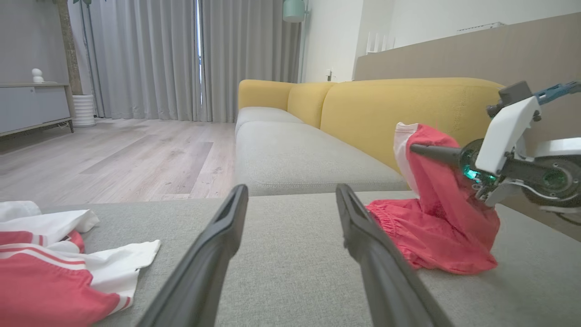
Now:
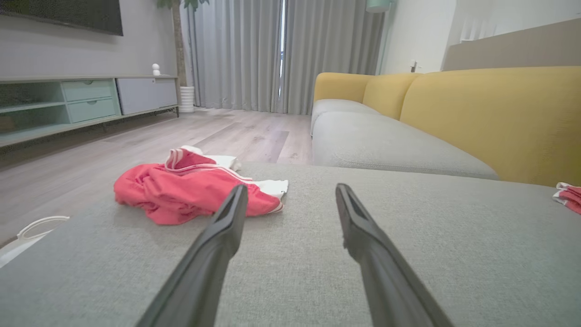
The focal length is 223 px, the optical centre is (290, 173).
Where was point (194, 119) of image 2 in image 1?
[94, 134]
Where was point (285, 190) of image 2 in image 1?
[147, 261]
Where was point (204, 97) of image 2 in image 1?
[109, 106]
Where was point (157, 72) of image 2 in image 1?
[39, 79]
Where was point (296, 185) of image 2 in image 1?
[172, 246]
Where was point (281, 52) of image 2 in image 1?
[199, 57]
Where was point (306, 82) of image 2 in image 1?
[229, 89]
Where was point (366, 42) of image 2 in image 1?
[286, 50]
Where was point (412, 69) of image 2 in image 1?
[328, 78]
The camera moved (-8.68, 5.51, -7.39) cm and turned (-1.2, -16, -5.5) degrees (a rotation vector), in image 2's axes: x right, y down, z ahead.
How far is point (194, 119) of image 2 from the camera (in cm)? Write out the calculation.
In image 1: (94, 134)
Lens distortion: too large to triangulate
Depth: about 274.0 cm
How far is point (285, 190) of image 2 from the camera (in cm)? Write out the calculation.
In image 1: (147, 261)
Lens distortion: small
With the camera's turn undone = (147, 261) rotated by (1.2, 16, 5.5) degrees = (218, 236)
Parallax in x = 218 - 285 = -67 px
Pixels from centre = 218 - 290 = -72 px
Depth = (focal length * move right - pixels from centre * move ahead) / parallax = (223 * (-8.68) - (-72) * (-7.39)) / (-67) = (-1935.64 - 532.08) / (-67) = -2467.72 / (-67) = 36.8 cm
